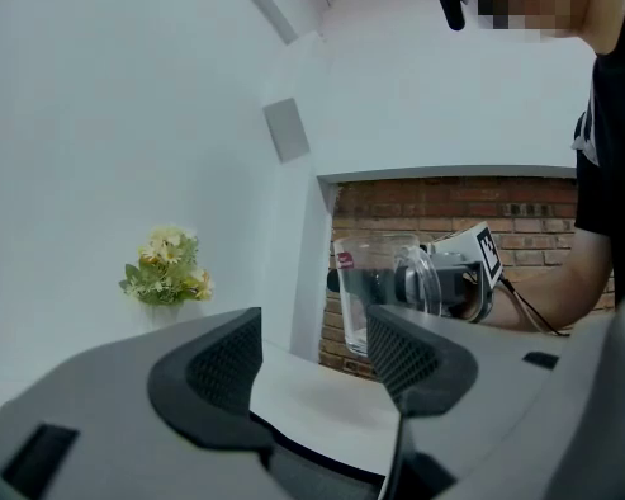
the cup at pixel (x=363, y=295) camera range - 14.7 cm
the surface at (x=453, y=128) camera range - 47.1 cm
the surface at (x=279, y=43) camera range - 58.5 cm
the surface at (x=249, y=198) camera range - 63.1 cm
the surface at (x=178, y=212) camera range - 43.4 cm
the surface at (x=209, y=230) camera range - 52.4 cm
